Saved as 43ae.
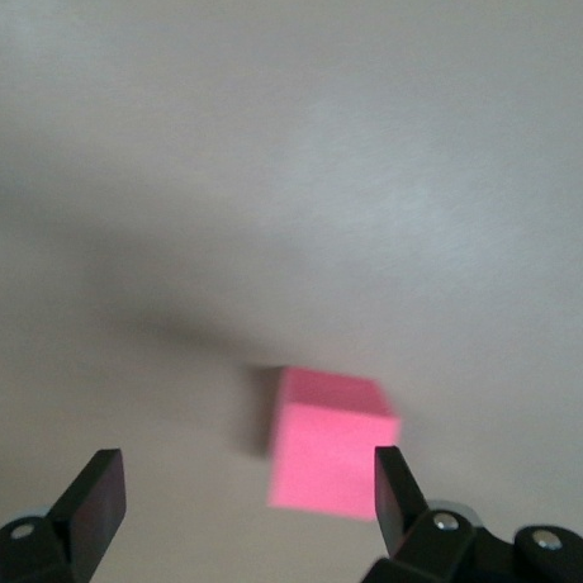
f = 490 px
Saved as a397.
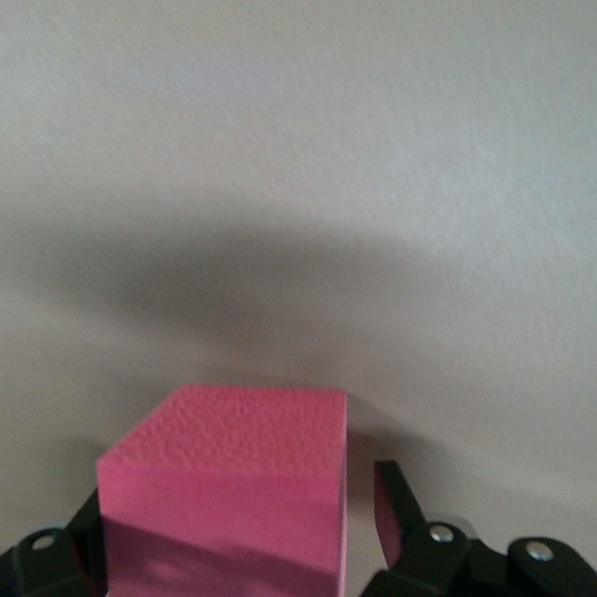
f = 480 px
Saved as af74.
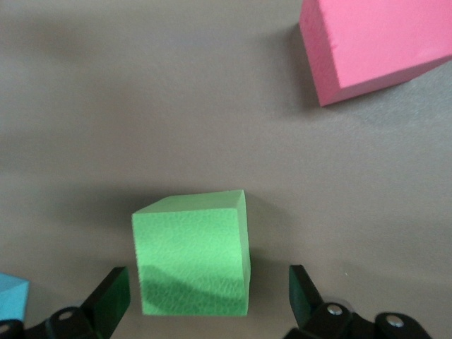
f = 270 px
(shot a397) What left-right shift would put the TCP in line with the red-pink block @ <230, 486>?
0.3 cm to the left.
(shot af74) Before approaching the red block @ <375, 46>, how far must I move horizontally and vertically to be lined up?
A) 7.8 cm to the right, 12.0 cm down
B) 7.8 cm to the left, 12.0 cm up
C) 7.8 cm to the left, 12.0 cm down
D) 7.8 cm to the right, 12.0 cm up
D) 7.8 cm to the right, 12.0 cm up
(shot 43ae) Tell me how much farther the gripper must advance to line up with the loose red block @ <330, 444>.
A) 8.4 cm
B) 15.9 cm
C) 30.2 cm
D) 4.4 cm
A) 8.4 cm
